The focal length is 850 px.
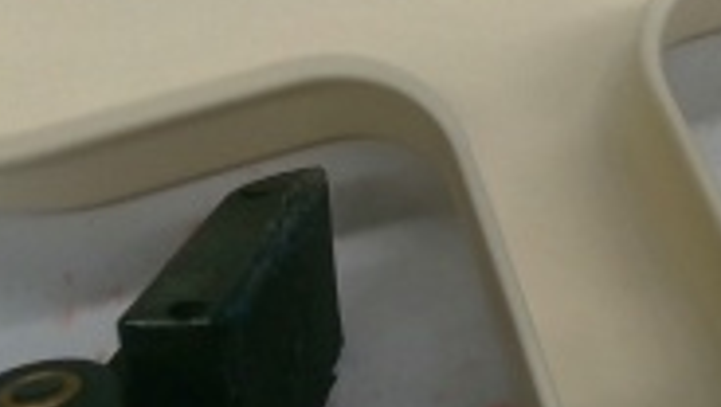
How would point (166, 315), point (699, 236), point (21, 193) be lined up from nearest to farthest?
point (166, 315) < point (699, 236) < point (21, 193)

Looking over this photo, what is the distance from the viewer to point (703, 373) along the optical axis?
0.288 ft

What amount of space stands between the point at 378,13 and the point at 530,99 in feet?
0.094

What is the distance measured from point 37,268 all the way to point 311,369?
48 millimetres

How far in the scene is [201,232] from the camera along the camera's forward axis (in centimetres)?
8.3

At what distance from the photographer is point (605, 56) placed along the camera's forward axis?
10.9 cm

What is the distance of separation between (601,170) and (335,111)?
0.105 feet

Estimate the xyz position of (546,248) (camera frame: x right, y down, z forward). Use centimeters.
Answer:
(2.2, 0.5, 9.7)

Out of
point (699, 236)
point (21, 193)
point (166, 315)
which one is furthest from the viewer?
point (21, 193)

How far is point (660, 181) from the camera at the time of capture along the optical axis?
9.6 centimetres

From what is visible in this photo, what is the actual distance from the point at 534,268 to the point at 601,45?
3.4 centimetres

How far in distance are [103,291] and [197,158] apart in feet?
0.074

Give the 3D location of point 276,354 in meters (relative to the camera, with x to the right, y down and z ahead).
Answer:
(-0.007, 0.013, 0.075)

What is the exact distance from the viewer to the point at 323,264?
0.290ft

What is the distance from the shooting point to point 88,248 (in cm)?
11.4

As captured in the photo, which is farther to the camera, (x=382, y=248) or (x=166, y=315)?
(x=382, y=248)

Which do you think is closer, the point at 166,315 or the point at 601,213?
the point at 166,315

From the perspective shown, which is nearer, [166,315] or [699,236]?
[166,315]

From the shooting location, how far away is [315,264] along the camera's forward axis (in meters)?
0.086

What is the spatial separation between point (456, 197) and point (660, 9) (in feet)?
0.104

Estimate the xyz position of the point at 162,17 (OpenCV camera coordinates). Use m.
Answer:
(-0.025, -0.024, 0.121)

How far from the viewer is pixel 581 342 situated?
0.303ft

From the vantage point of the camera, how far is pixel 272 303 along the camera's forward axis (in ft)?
0.245
